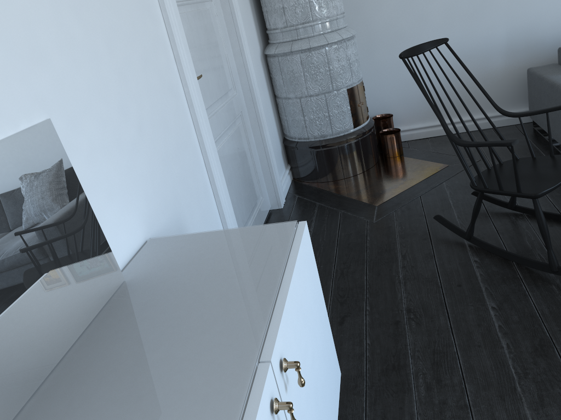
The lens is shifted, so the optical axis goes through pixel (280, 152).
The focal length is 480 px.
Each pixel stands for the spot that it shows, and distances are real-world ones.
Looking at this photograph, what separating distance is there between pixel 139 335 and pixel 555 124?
8484mm

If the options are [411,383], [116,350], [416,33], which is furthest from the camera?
[116,350]

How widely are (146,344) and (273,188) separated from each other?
7.23 metres

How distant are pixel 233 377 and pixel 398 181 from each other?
698 centimetres

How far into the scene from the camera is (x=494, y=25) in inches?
149

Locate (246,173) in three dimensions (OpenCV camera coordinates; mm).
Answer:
(-210, 128, 3013)

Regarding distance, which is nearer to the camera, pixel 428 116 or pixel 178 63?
pixel 178 63

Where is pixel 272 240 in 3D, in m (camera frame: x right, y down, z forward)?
(-0.18, 1.94, 10.64)

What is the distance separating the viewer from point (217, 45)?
112 inches

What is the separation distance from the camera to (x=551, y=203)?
107 inches

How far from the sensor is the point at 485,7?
3746mm

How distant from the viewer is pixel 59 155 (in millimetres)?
1263

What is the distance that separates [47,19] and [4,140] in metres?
0.40

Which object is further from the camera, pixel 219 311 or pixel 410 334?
pixel 219 311

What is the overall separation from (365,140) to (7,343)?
3014 millimetres

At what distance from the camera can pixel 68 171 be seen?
128cm

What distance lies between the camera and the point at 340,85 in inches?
139

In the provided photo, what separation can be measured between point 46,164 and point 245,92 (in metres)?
2.05

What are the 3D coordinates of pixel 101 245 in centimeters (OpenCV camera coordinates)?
(-50, 26, 133)

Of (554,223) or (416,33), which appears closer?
(554,223)

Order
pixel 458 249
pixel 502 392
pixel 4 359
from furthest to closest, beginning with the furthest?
pixel 458 249 > pixel 502 392 > pixel 4 359

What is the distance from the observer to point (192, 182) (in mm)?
2074

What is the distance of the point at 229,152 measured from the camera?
2.76 meters
